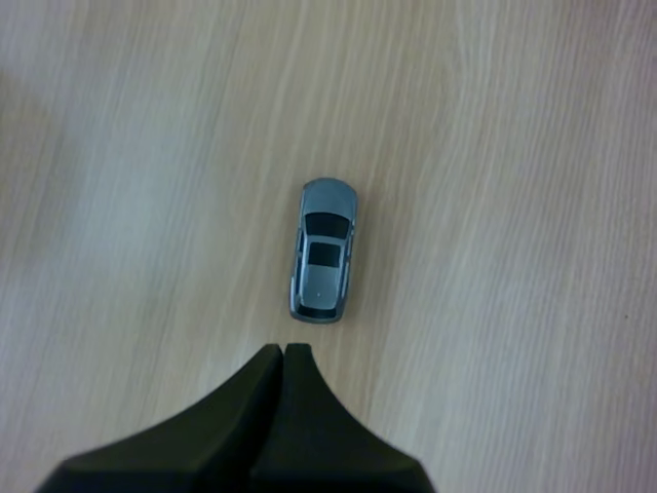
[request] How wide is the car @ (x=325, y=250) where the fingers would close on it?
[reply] Close to 2.5 cm.
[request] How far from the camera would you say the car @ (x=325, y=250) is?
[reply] I'd say 17.8 cm.
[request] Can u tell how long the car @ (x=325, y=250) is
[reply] I make the car @ (x=325, y=250) about 6.7 cm.
